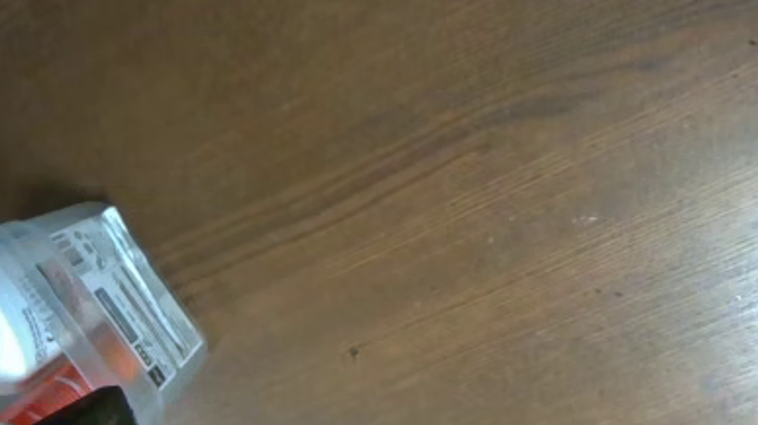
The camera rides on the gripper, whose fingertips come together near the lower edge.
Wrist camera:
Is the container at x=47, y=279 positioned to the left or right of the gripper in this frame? To grasp the container at x=47, y=279, the jaws have to slide left.
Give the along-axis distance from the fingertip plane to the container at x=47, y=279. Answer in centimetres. The forward offset of the container at x=47, y=279 from the gripper's fingertips along the gripper's pointing direction is 16.2 cm.
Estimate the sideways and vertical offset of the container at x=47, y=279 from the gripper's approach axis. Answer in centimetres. To center the container at x=47, y=279 on the tool axis, the gripper moves 17.3 cm to the left and 7.9 cm down.
